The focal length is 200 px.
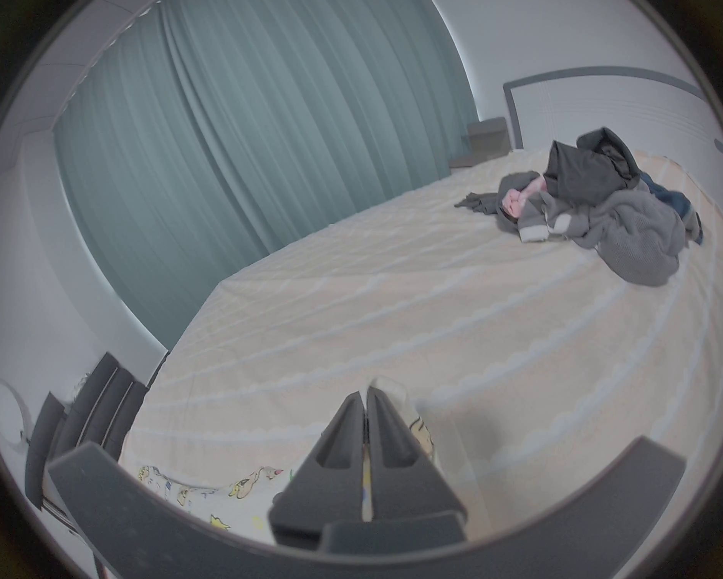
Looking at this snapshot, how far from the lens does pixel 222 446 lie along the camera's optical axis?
0.650 feet

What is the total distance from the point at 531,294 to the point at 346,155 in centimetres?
117.2

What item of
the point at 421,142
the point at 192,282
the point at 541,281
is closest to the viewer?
the point at 541,281

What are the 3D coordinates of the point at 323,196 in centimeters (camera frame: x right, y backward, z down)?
(-23.1, -111.9, -56.1)

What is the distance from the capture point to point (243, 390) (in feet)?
0.910

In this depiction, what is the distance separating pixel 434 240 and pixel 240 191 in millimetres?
1144

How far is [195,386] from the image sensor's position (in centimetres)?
32.9

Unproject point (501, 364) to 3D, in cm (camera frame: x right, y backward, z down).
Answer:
(14.5, -17.3, 7.8)

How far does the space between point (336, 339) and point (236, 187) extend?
3.855 ft

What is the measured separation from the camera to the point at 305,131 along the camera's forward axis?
90.8 cm

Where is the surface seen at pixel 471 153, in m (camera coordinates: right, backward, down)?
(0.825, -1.191, -1.010)

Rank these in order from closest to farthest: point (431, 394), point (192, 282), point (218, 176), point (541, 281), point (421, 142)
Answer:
point (431, 394)
point (541, 281)
point (218, 176)
point (421, 142)
point (192, 282)

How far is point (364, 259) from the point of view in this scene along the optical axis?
0.482 metres

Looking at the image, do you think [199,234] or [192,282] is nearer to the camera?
[199,234]

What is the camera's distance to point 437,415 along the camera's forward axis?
0.164 meters

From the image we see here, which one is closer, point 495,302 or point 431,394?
point 431,394

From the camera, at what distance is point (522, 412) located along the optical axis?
0.129 meters

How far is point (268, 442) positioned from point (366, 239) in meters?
0.537

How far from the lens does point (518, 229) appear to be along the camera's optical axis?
31.8 cm

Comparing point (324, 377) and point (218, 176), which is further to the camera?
point (218, 176)

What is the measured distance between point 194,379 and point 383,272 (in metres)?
0.492

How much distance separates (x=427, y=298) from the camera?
0.962 feet

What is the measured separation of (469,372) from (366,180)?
3.947 feet
